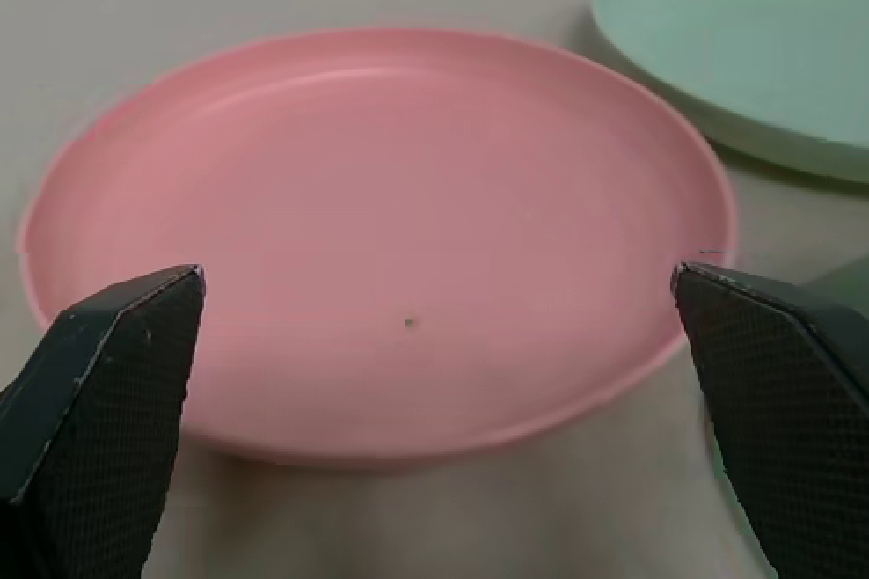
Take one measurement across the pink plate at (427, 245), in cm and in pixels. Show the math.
Real span ≈ 18.0 cm
Endpoints: (18, 245), (736, 245)
Span in pixels = 736 - 18 = 718 px
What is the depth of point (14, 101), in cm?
27.9
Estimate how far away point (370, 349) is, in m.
0.172
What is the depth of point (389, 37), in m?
0.271
